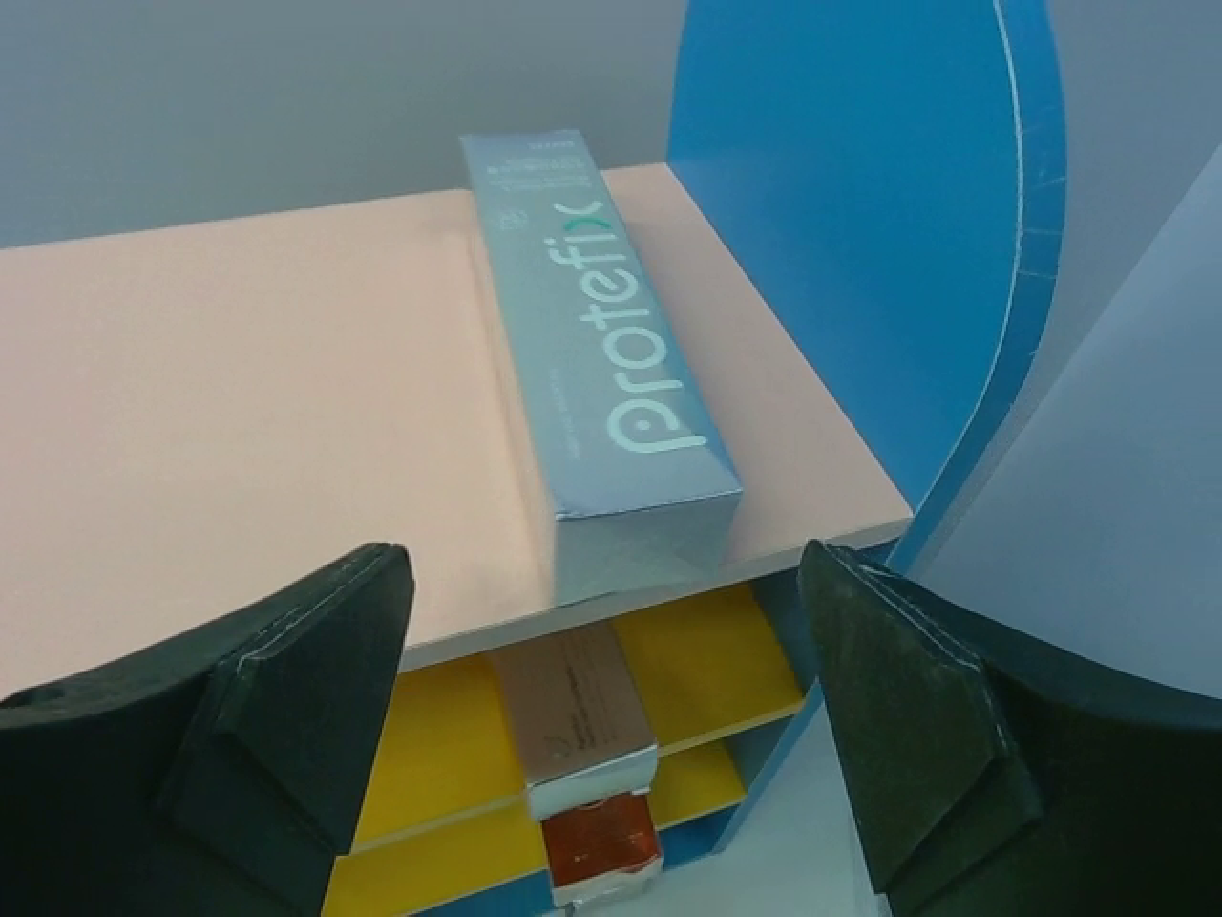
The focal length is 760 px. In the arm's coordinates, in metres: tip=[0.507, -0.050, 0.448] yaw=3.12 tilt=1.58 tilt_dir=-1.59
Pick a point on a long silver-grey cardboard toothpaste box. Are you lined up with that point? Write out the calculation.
Long silver-grey cardboard toothpaste box: pixel (634, 488)
Where the gripper would land if lowered straight down: (573, 776)
Error right in the image ≈ 0.010 m
Error up in the image ≈ 0.020 m
Image right, in the arm's axes = (cos(yaw), sin(yaw)) = (cos(3.12), sin(3.12)) = (-1.000, 0.022)
Image up, in the arm's axes = (-sin(yaw), cos(yaw)) = (-0.022, -1.000)
Move = error right × image right + error up × image up = 0.010 × (-1.000, 0.022) + 0.020 × (-0.022, -1.000) = (-0.010, -0.020) m
New position = tip + move = (0.507, -0.050) + (-0.010, -0.020) = (0.497, -0.070) m
Distance to move = √((-0.010)² + (-0.020)²) = 0.022 m
Lined up (within 0.02 m)? 0.022 ≥ 0.02, so no
